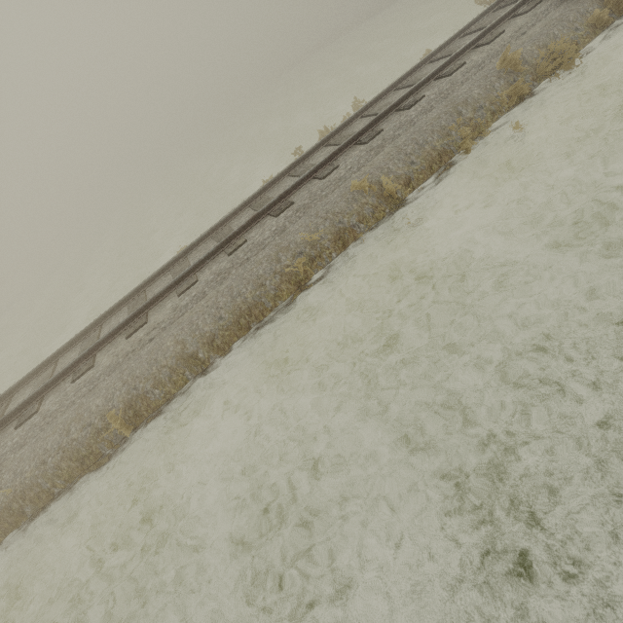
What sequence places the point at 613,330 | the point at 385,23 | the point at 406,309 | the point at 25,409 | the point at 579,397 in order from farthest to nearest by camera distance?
the point at 385,23 > the point at 25,409 > the point at 406,309 > the point at 613,330 > the point at 579,397

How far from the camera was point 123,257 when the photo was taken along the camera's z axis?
794 inches

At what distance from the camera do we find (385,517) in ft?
10.9

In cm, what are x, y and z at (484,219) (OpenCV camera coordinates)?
(312, -166, 563)

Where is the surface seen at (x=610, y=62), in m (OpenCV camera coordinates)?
(6.52, -5.42, 6.79)

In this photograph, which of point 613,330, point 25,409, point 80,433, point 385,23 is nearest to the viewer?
point 613,330

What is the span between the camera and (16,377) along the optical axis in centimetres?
1395

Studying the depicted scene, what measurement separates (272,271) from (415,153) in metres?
3.87

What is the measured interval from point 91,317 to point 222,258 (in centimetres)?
1093

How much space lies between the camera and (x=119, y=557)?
15.3 feet

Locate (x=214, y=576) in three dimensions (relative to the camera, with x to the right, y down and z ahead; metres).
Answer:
(-1.18, 3.22, 3.78)

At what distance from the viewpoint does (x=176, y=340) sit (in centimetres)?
597

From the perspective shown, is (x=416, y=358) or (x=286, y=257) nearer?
(x=416, y=358)

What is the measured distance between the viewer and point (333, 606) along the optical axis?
119 inches

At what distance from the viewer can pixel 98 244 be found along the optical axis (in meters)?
27.8

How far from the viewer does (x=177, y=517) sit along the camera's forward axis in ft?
15.2

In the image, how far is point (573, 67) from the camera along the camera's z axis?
6562mm

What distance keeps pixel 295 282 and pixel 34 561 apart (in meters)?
6.66

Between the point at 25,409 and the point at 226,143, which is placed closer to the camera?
the point at 25,409

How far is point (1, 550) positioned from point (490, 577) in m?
7.62

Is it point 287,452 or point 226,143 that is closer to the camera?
point 287,452

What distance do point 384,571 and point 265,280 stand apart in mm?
4642
